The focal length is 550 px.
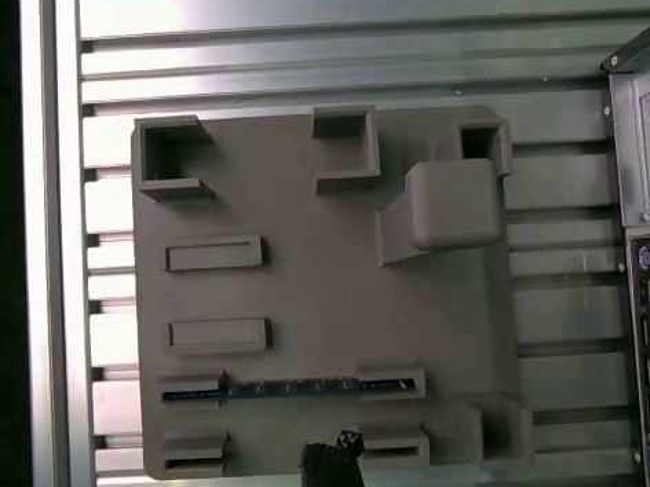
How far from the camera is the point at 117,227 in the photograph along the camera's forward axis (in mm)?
320

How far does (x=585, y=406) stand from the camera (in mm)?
323

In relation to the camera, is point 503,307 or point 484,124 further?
point 503,307

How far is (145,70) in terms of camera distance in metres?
0.329

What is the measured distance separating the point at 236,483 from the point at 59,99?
0.831 feet

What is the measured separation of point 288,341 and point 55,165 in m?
0.178

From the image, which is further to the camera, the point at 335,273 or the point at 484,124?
the point at 335,273

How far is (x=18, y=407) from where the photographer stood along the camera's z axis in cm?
108.5

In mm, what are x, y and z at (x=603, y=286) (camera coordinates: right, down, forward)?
(165, 26, 331)

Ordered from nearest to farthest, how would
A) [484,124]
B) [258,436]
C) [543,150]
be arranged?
[484,124]
[258,436]
[543,150]

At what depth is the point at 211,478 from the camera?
1.022 ft

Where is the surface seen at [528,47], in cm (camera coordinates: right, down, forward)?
(12.3, -11.9, 33.8)

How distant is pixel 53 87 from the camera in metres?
0.329

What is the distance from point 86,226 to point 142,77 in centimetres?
9.7

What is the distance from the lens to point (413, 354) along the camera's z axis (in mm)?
316

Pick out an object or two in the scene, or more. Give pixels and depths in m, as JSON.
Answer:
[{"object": "table", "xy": [270, 26], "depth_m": 0.333}, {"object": "grey fixture tray", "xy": [299, 220], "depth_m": 0.317}]

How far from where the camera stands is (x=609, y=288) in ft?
1.083

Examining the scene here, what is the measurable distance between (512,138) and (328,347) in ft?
0.546
